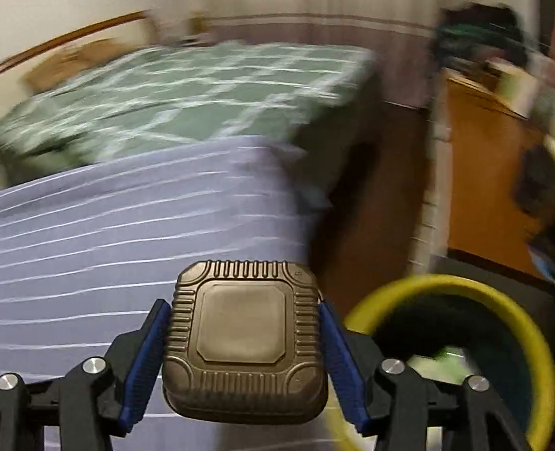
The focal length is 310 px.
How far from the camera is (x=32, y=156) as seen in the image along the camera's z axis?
3.423 ft

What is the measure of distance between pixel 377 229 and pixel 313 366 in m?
1.434

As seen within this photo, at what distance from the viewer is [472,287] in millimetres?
275

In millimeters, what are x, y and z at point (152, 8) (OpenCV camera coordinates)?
(-1192, -2224, 2364)

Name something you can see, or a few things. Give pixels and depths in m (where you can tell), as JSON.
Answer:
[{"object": "yellow-rimmed bin", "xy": [516, 317]}, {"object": "dark brown square ribbed container", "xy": [244, 343], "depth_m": 0.097}, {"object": "wooden cabinet", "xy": [486, 172], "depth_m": 0.670}]

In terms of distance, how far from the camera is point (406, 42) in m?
2.126

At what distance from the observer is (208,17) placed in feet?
8.887

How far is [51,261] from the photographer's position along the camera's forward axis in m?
0.262

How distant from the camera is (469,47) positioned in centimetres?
137.5

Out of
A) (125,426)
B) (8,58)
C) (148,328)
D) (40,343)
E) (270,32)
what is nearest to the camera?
(125,426)

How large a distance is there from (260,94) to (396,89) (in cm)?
193.9

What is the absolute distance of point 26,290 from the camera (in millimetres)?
232

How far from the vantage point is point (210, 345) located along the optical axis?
0.315ft

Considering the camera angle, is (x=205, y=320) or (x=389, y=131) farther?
(x=389, y=131)

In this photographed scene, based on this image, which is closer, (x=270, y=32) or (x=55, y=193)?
(x=55, y=193)

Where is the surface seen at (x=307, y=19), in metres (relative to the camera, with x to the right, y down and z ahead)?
(0.334, -1.903, 2.386)

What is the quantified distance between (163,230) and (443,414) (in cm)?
27.8

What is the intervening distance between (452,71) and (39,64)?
281.9cm
